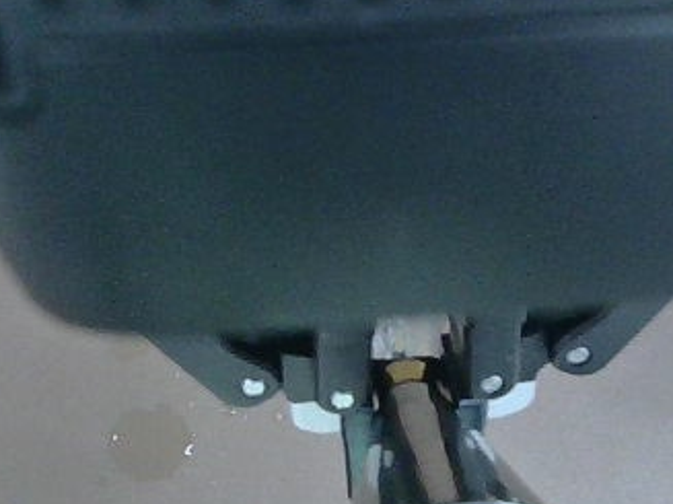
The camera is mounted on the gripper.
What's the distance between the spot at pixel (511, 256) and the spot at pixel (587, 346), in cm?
I'd say 14.7 cm.
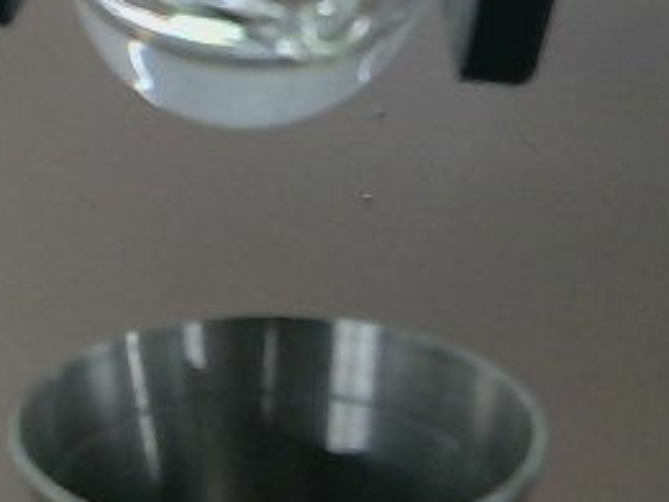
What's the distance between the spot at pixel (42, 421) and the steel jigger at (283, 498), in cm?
I'd say 2.8 cm.
